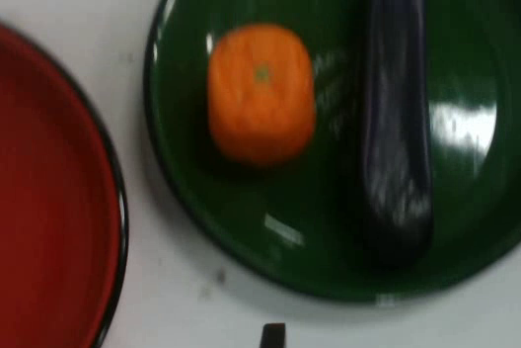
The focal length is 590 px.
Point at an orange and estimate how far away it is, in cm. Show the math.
Pixel: (261, 93)
Opposite edges: (258, 23), (264, 166)
Apparent span = sqrt((264 - 258)**2 + (166 - 23)**2) = 143 px
Actual span ~ 6.8 cm
Distance = focal length * actual span / apparent span = 590 * 6.8 / 143 = 28.1 cm
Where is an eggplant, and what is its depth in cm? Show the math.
Pixel: (395, 156)
Opposite edges: (361, 133), (428, 130)
Apparent span = sqrt((428 - 361)**2 + (133 - 130)**2) = 67 px
Actual span ~ 3.3 cm
Distance = focal length * actual span / apparent span = 590 * 3.3 / 67 = 29.1 cm
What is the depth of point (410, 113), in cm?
29.4
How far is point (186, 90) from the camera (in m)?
0.312
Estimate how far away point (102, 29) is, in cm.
33.5
